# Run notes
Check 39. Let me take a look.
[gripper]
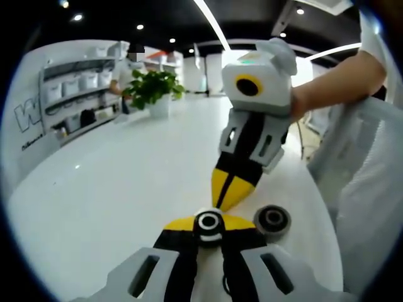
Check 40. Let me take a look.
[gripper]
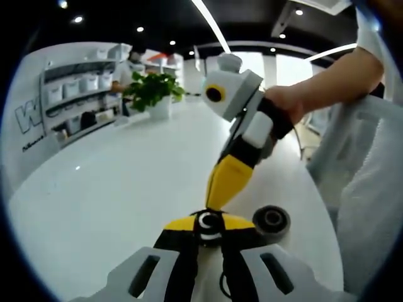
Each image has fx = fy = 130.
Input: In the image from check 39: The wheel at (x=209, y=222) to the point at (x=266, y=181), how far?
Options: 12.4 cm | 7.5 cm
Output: 12.4 cm
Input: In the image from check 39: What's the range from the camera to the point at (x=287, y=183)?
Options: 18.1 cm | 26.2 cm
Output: 18.1 cm
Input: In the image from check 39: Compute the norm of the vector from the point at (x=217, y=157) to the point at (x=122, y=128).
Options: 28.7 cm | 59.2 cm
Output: 59.2 cm
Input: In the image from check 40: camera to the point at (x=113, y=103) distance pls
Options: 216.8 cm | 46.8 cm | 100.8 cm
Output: 216.8 cm
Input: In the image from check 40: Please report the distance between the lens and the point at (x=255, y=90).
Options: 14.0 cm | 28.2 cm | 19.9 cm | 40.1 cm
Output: 14.0 cm
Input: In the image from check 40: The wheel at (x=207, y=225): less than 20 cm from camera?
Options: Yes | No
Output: Yes
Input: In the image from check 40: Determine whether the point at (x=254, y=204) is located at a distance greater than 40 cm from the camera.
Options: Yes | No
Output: No
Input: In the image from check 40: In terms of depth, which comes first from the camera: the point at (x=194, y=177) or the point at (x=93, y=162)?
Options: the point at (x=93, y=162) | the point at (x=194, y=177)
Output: the point at (x=194, y=177)
